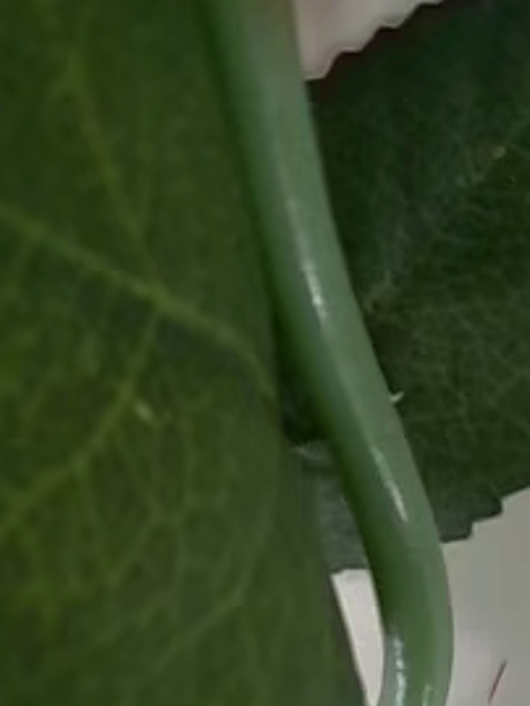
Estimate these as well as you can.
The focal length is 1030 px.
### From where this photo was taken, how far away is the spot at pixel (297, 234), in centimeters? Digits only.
7

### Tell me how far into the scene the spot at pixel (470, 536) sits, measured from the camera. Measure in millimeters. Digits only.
89

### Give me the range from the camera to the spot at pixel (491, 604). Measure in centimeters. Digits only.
9

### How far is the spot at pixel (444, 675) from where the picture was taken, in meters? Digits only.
0.08

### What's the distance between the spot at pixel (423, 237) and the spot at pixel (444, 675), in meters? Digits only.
0.03

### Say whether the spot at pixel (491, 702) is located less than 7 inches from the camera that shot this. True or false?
true

